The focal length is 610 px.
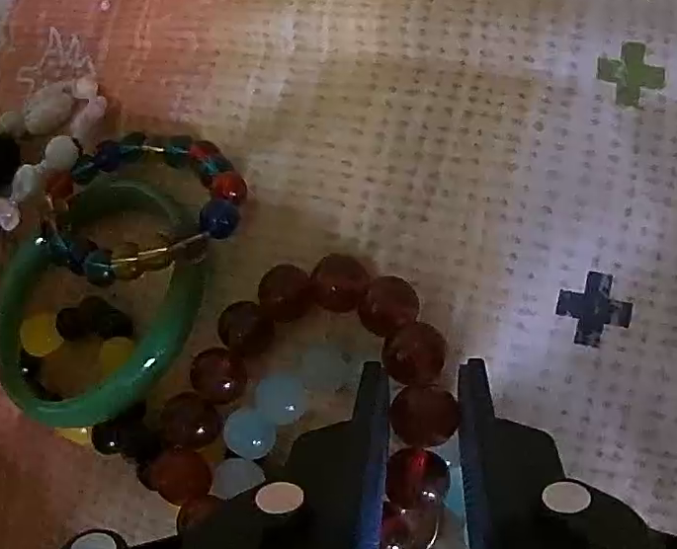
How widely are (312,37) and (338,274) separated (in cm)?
6.9

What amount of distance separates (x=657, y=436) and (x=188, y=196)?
0.130m

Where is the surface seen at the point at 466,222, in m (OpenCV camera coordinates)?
(0.029, -0.012, 0.134)

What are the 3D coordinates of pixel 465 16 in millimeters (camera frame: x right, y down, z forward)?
(31, -67, 145)

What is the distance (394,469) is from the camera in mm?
115

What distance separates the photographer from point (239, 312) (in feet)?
0.466

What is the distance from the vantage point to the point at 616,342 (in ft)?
0.387

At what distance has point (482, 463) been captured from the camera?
8.9 centimetres

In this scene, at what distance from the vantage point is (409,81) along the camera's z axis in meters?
0.146

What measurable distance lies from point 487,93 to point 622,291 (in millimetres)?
57

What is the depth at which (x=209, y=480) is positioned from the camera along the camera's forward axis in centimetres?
13.1

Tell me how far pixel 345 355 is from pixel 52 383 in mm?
91

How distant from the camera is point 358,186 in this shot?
0.474 ft

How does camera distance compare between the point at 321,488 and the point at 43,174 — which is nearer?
the point at 321,488

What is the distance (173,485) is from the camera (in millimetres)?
129

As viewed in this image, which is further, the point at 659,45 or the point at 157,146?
the point at 157,146

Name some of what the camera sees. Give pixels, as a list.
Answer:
- green jade bangle (99,305)
- dark-red round-bead bracelet (336,285)

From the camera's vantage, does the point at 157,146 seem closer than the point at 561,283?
No
